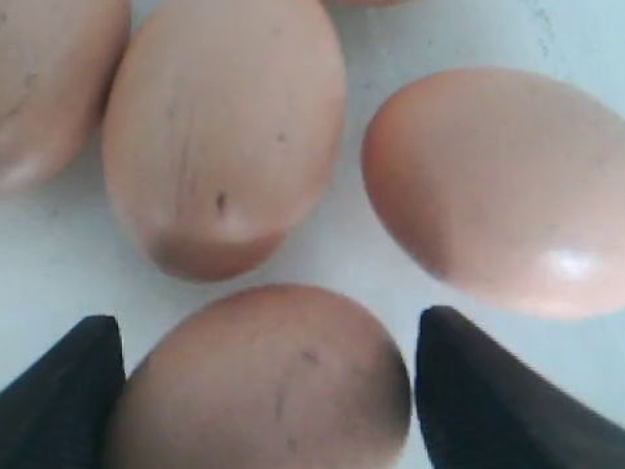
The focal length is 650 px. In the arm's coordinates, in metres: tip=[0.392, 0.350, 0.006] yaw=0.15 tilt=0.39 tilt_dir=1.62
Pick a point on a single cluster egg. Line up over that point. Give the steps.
Single cluster egg: at (263, 417)
Spot straight below the gripper: (269, 361)
Gap right in the image ≈ -0.003 m
Gap up in the image ≈ -0.002 m
Image right, in the arm's axes = (cos(yaw), sin(yaw)) = (cos(0.15), sin(0.15)) = (0.989, 0.149)
Image up, in the arm's axes = (-sin(yaw), cos(yaw)) = (-0.149, 0.989)
Move = gap right × image right + gap up × image up = -0.003 × (0.989, 0.149) + (-0.002) × (-0.149, 0.989) = (-0.003, -0.002) m
New position = tip + move = (0.392, 0.350) + (-0.003, -0.002) = (0.389, 0.348) m
Length of the move = √((-0.003)² + (-0.002)²) = 0.004 m
Lined up already (within 0.02 m)? 0.004 < 0.02, so yes
